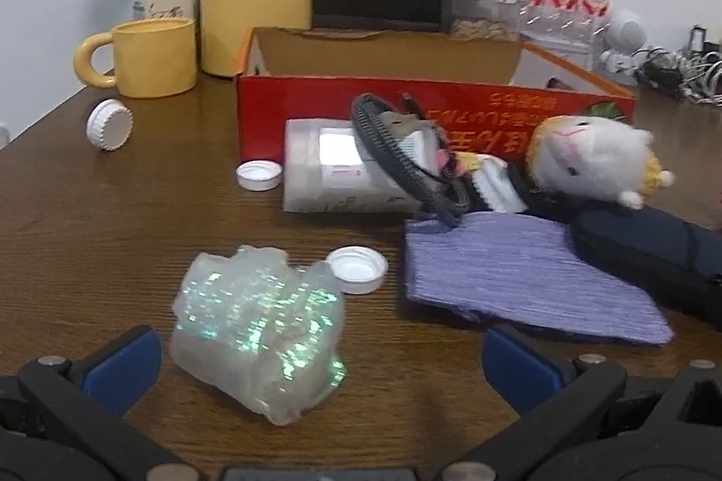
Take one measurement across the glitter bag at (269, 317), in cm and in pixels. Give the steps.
True size ≈ 5.1 cm
Edge pixels: (225, 392), (299, 268)
Apparent size = √((299 − 225)² + (392 − 268)²) = 144 px
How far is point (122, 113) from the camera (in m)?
0.380
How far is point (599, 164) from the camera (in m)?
0.241
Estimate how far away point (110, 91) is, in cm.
54.2
